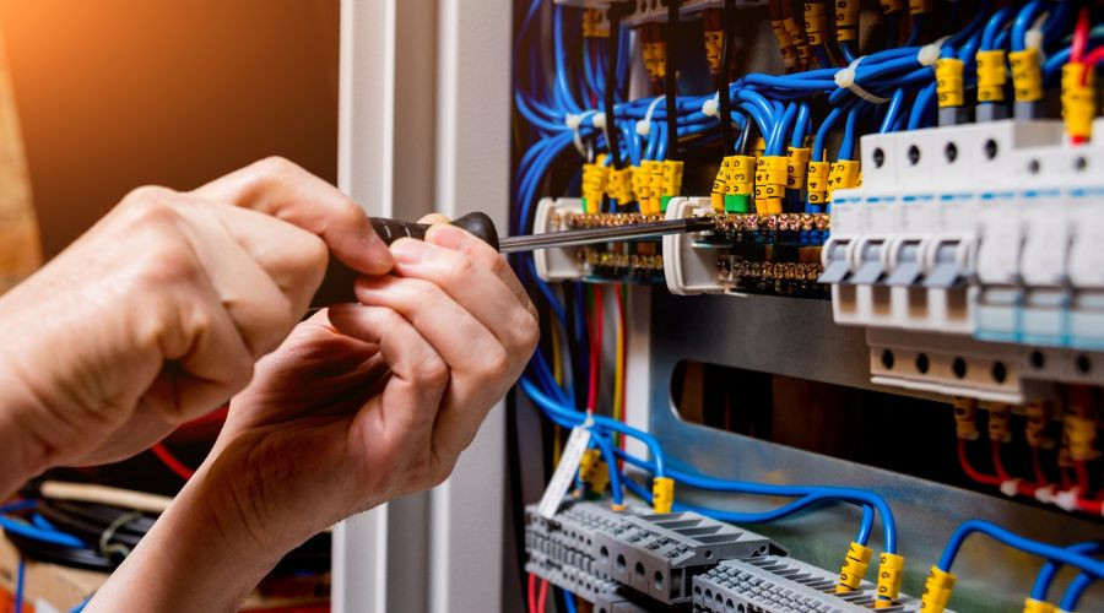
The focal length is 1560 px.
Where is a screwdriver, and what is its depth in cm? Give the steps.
Location: (539, 242)
Opposite edges: (307, 312), (712, 227)
Size in pixels = sqrt((712 - 307)^2 + (312 - 227)^2) = 414 px
Physical size: about 18.0 cm
Distance from the camera = focal length * physical size / size in pixels = 1560 * 18.0 / 414 = 67.8 cm
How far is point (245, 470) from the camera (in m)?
0.67
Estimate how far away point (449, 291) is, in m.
0.62
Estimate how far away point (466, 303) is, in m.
0.62
